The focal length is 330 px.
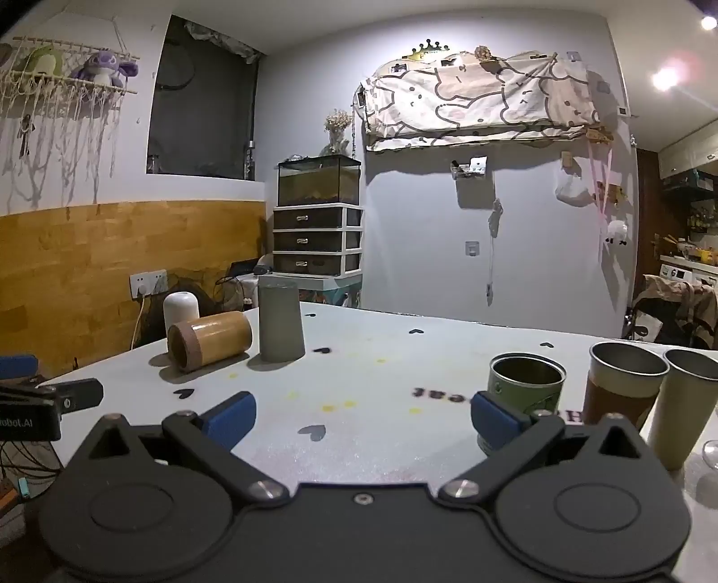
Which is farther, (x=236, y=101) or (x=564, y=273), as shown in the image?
(x=236, y=101)

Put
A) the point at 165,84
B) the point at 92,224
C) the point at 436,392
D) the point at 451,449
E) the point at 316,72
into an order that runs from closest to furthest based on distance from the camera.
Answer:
the point at 451,449 → the point at 436,392 → the point at 92,224 → the point at 165,84 → the point at 316,72

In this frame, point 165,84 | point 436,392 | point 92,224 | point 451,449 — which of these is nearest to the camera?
point 451,449

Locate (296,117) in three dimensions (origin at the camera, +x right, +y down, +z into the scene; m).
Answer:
(-0.337, -0.932, 1.390)

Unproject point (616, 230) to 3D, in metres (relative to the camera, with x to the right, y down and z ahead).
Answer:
(0.890, -0.285, 0.910)

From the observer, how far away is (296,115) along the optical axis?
54.71 inches

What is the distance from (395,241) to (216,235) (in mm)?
767

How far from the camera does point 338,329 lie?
2.096 feet

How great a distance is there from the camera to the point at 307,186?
1235mm

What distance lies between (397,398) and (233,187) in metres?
1.360

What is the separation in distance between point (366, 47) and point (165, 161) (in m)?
1.011

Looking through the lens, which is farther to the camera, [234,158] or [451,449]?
[234,158]

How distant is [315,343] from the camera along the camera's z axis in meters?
0.562

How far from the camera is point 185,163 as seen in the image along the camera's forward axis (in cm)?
116.1

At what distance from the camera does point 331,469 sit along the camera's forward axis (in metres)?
0.255

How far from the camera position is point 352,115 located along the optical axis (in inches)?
50.12

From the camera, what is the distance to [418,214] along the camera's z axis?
1.270 meters

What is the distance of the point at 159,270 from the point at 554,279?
1.468m

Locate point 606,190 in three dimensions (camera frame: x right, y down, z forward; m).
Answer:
(0.858, -0.429, 0.902)

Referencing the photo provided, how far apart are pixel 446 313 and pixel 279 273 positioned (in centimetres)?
70.0

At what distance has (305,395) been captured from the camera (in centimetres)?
38.3

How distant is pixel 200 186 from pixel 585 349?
1420 mm
